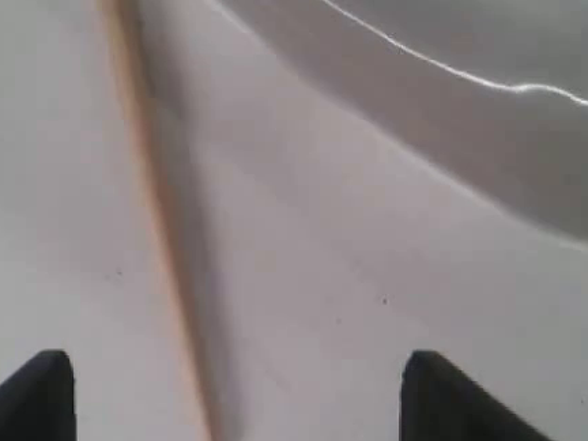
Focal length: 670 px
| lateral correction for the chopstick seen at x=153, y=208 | Left. |
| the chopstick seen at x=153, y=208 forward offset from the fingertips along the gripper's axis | 0.054 metres. |
